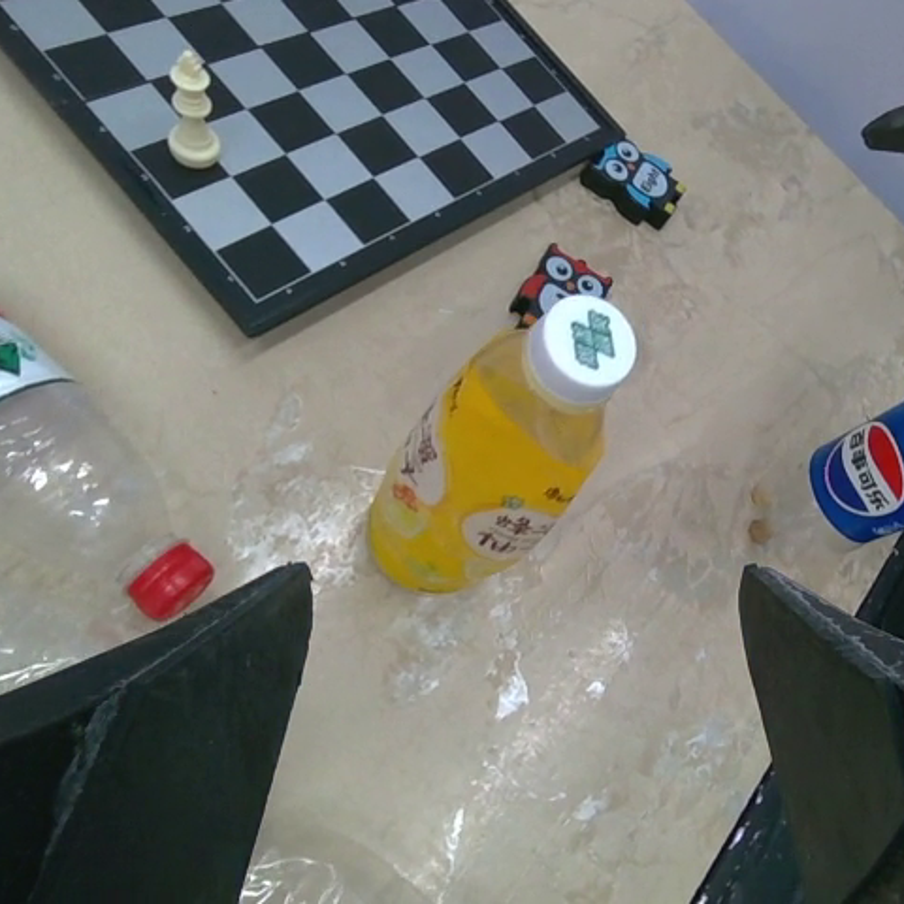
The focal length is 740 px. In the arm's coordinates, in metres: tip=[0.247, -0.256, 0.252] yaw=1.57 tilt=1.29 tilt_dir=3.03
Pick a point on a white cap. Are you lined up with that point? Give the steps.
White cap: pixel (582, 343)
Spot straight below the gripper: (367, 703)
Offset right in the image ~ 0.023 m
Offset up in the image ~ 0.074 m
Image right, in the arm's axes = (cos(yaw), sin(yaw)) = (cos(1.57), sin(1.57)) = (0.001, 1.000)
Image up, in the arm's axes = (-sin(yaw), cos(yaw)) = (-1.000, 0.001)
Move = offset right * image right + offset up * image up = 0.023 * (0.001, 1.000) + 0.074 * (-1.000, 0.001) = (-0.074, 0.023) m
Goal = tip + move = (0.247, -0.256) + (-0.074, 0.023) = (0.173, -0.233) m
Distance to move = sqrt((-0.074)**2 + 0.023**2) = 0.077 m
Lined up (within 0.02 m)? 0.077 >= 0.02, so no
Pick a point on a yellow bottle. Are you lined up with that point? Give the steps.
Yellow bottle: pixel (483, 479)
Spot straight below the gripper: (367, 703)
Offset right in the image ~ 0.016 m
Offset up in the image ~ 0.063 m
Image right, in the arm's axes = (cos(yaw), sin(yaw)) = (cos(1.57), sin(1.57)) = (0.001, 1.000)
Image up, in the arm's axes = (-sin(yaw), cos(yaw)) = (-1.000, 0.001)
Move = offset right * image right + offset up * image up = 0.016 * (0.001, 1.000) + 0.063 * (-1.000, 0.001) = (-0.063, 0.016) m
Goal = tip + move = (0.247, -0.256) + (-0.063, 0.016) = (0.184, -0.240) m
Distance to move = sqrt((-0.063)**2 + 0.016**2) = 0.065 m
Lined up (within 0.02 m)? 0.065 >= 0.02, so no
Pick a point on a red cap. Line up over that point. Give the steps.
Red cap: pixel (172, 582)
Spot straight below the gripper: (367, 703)
Offset right in the image ~ -0.089 m
Offset up in the image ~ 0.039 m
Image right, in the arm's axes = (cos(yaw), sin(yaw)) = (cos(1.57), sin(1.57)) = (0.001, 1.000)
Image up, in the arm's axes = (-sin(yaw), cos(yaw)) = (-1.000, 0.001)
Move = offset right * image right + offset up * image up = -0.089 * (0.001, 1.000) + 0.039 * (-1.000, 0.001) = (-0.039, -0.089) m
Goal = tip + move = (0.247, -0.256) + (-0.039, -0.089) = (0.208, -0.345) m
Distance to move = sqrt((-0.039)**2 + (-0.089)**2) = 0.097 m
Lined up already (within 0.02 m)? 0.097 >= 0.02, so no
